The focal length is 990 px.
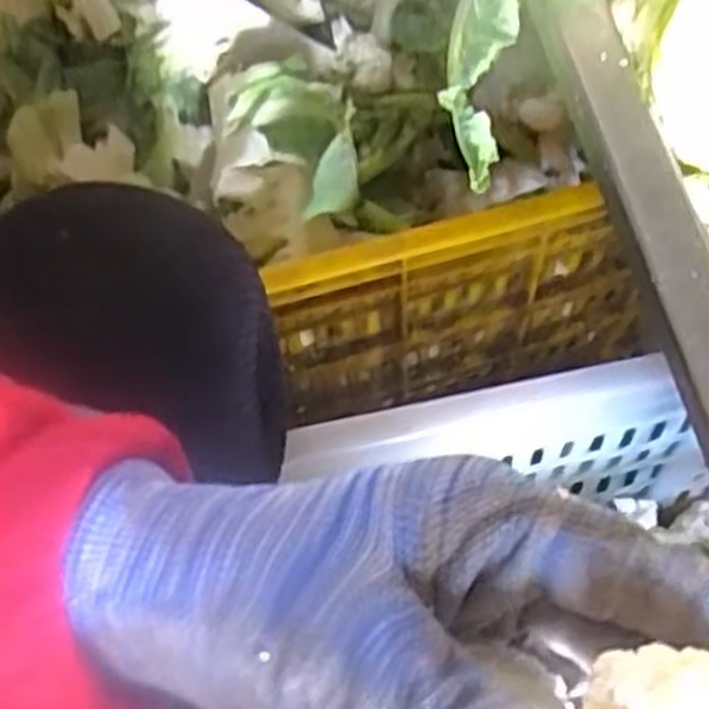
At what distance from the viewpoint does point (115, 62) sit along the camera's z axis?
0.559 meters

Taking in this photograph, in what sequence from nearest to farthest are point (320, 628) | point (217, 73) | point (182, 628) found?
point (320, 628) → point (182, 628) → point (217, 73)

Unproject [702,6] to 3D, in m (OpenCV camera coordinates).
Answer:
(0.112, -0.112, 0.315)

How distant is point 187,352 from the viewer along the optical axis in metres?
0.392

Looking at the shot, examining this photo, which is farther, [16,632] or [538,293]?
[538,293]

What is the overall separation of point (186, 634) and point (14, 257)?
8.53 inches

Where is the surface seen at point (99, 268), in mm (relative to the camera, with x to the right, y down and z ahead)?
(-95, -32, 385)

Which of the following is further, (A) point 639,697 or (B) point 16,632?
(B) point 16,632

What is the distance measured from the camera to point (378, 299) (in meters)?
0.556

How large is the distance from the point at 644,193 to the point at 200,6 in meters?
0.329

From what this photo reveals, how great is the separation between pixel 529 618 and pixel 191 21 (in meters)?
0.424

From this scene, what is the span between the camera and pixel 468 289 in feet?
1.920

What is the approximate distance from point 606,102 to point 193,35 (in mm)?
301

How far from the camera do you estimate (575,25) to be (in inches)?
13.14

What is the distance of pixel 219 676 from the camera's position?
20.5cm

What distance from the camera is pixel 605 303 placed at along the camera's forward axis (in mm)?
659

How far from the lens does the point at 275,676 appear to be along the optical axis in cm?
19.1

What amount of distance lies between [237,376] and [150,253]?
57 mm

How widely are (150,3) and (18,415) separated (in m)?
0.364

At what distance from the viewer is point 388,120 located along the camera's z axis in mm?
594

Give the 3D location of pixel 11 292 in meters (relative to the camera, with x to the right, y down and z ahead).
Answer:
(-0.126, -0.022, 0.382)

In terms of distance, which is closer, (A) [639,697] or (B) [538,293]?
(A) [639,697]

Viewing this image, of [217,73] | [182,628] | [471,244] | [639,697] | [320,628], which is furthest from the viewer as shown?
[217,73]
